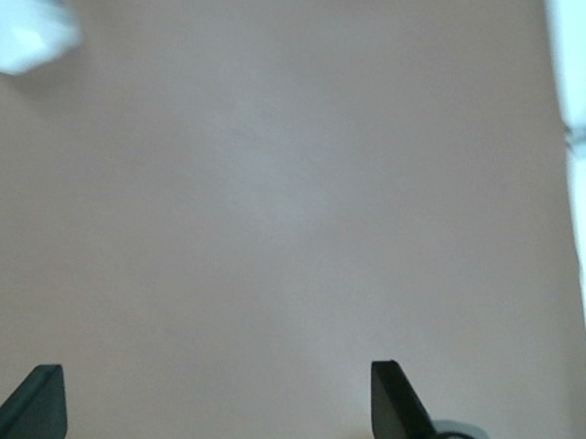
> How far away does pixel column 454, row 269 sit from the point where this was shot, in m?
0.650 metres
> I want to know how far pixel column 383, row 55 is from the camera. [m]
0.502 metres
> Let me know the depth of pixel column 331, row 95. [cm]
50.5 centimetres
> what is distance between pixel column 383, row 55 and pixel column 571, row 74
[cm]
22.5 centimetres
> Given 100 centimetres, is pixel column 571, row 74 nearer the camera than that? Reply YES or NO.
YES
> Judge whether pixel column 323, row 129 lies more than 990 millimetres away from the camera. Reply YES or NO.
NO
